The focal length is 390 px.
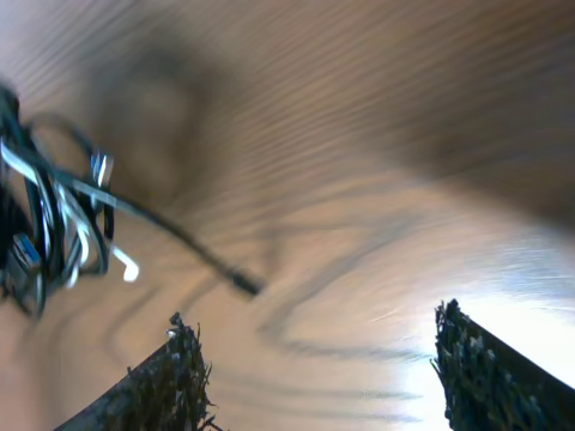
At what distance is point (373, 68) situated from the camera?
181mm

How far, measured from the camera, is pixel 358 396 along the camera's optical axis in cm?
19.4

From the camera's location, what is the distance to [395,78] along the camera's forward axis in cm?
17.4

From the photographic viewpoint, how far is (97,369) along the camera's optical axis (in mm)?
355

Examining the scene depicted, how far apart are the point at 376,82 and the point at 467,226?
78 mm

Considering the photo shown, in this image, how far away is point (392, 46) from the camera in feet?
0.573

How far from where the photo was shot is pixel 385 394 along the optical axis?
0.185m

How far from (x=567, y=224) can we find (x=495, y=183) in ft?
0.095

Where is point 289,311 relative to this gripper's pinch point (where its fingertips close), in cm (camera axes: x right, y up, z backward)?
(-0.3, -2.0, -12.4)

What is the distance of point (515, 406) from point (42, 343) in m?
0.482

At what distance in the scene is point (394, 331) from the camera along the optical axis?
181 mm

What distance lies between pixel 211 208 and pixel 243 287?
55 millimetres

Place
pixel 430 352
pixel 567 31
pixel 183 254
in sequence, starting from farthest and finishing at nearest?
1. pixel 183 254
2. pixel 430 352
3. pixel 567 31

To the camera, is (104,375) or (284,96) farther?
(104,375)

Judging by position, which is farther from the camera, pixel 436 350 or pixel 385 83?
pixel 385 83

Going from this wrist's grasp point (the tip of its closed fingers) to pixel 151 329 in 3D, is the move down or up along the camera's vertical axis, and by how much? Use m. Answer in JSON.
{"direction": "down", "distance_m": 0.053}

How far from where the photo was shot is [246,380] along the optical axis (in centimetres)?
24.1

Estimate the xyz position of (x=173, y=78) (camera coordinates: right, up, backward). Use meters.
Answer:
(-0.078, 0.095, -0.271)

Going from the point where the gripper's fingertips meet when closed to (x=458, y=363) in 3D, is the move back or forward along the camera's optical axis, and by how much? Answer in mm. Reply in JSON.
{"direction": "back", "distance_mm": 20}

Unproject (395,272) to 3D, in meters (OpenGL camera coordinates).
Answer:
(0.051, -0.026, -0.179)

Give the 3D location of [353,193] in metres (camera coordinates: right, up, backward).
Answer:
(0.033, 0.011, -0.190)

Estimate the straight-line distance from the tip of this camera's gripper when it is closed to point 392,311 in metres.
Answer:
0.098

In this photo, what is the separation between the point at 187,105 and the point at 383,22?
14.1cm

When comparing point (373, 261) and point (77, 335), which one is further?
point (77, 335)

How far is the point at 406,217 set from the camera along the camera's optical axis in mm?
175

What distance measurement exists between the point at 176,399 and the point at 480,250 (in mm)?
128

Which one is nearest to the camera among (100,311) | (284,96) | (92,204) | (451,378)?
(451,378)
